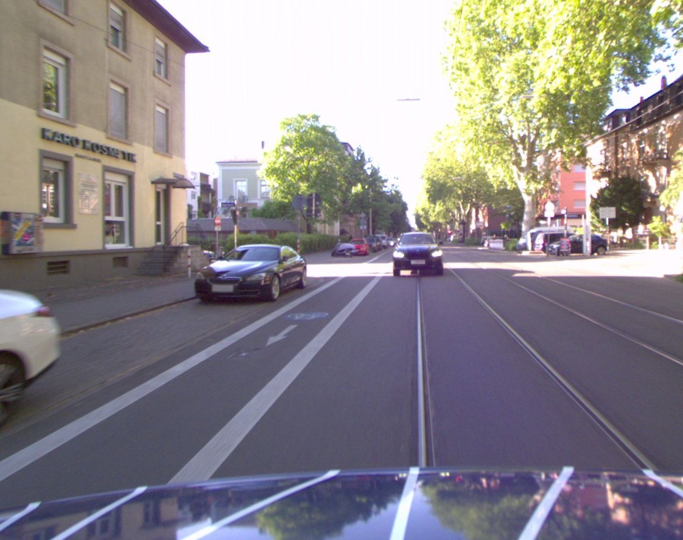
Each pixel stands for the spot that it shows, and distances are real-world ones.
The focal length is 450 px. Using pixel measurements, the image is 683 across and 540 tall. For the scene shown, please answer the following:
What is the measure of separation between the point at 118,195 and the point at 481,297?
43.0ft

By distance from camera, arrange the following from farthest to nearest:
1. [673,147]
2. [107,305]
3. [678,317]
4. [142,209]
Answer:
[673,147] > [142,209] > [107,305] > [678,317]

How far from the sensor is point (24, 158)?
13.0 metres

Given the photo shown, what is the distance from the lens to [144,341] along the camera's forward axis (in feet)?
27.3

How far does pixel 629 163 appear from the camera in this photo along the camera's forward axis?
42.9m

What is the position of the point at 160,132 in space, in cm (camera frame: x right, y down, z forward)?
(-691, -547, 1907)

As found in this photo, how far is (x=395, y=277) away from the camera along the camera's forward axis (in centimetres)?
1764

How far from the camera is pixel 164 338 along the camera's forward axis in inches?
337

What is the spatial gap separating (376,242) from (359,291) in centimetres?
3283

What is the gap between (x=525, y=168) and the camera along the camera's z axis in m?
41.3

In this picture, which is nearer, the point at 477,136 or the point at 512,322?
the point at 512,322

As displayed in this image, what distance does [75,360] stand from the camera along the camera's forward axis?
7.18 meters

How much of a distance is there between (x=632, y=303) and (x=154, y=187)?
55.1 ft

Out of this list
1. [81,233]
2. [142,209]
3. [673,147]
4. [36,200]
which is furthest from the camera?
[673,147]

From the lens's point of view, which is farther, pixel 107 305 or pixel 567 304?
pixel 107 305

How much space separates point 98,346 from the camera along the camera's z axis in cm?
808

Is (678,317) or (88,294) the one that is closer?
(678,317)

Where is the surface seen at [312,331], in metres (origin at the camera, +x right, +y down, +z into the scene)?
(-0.44, 1.09, 8.55)

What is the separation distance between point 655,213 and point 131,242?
4239 cm

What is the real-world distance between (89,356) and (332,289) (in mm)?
8356

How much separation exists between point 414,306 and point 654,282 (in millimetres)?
9278

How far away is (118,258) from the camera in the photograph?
1665cm

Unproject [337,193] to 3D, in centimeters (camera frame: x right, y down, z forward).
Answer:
(-6, -753, 4495)
